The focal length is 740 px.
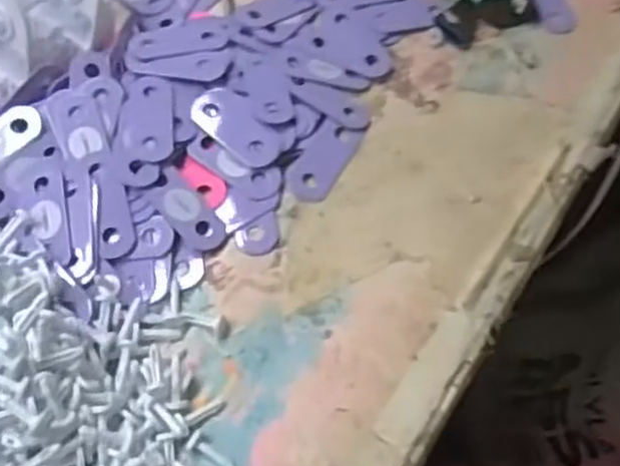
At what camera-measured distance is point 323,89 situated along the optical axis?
1.399ft

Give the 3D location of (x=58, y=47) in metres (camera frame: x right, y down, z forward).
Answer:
(-0.142, -0.105, 0.407)

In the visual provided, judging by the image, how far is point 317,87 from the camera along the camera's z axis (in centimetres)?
42.6

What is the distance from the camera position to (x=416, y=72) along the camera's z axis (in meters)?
0.44

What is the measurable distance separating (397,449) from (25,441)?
0.527ft

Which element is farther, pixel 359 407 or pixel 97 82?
pixel 97 82

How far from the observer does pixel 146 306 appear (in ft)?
1.19

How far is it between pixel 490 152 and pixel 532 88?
0.194ft

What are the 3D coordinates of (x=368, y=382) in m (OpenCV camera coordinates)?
(0.027, 0.070, 0.354)

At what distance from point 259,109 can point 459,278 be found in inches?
5.58

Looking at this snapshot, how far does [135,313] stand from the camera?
35.9 centimetres

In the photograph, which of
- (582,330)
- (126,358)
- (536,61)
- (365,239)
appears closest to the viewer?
(126,358)

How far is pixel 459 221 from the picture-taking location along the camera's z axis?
392 millimetres

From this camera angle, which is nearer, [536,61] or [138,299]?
[138,299]

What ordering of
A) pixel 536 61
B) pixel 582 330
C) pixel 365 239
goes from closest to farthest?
pixel 365 239 → pixel 536 61 → pixel 582 330

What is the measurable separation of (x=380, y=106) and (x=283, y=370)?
0.17 m

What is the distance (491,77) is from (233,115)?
15.7 centimetres

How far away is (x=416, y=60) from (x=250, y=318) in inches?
7.50

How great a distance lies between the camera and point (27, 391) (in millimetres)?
306

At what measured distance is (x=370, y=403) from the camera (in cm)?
35.0

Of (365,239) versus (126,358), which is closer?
(126,358)

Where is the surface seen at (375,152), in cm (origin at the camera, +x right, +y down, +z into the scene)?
(3.6, -4.6, 41.5)

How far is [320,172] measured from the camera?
405 millimetres
